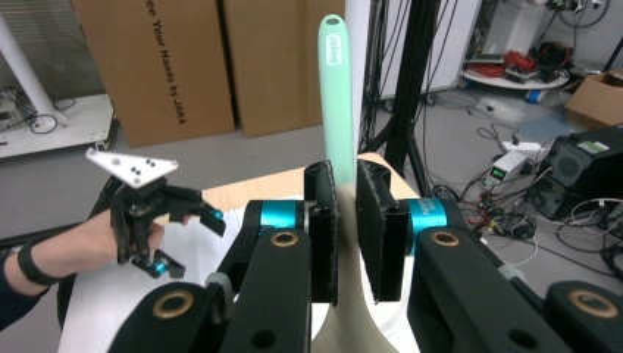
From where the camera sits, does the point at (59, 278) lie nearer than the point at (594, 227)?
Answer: yep
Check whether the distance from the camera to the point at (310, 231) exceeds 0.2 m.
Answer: nope
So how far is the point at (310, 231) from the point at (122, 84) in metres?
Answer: That's roughly 1.84 m.
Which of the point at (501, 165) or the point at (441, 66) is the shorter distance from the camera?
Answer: The point at (501, 165) is closer.
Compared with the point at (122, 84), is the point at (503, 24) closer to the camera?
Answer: nope
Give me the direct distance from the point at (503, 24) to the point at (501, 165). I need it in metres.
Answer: My estimate is 1.46 m.
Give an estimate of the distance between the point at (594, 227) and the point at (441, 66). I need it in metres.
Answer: 1.42 m or so.
